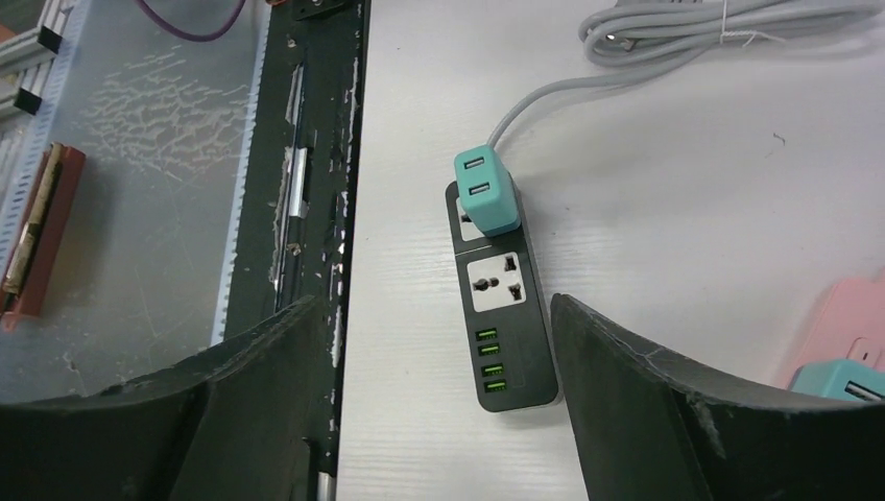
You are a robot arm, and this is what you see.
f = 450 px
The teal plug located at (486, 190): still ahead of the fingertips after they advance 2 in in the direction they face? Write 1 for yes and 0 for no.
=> 1
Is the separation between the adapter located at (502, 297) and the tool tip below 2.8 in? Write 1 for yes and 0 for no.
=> 0
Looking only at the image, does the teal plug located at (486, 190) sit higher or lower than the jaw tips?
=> Higher.
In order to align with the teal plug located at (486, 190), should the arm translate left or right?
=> Right.
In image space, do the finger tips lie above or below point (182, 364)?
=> Above.
